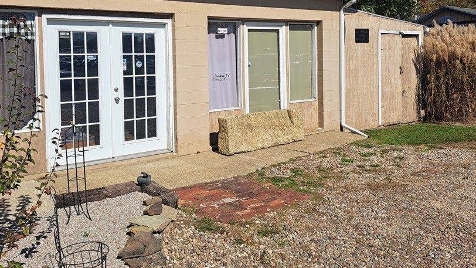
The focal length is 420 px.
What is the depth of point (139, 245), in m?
3.312
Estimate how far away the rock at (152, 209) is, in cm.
404.5
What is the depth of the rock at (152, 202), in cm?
426.7
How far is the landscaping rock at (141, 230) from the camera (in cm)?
372.5
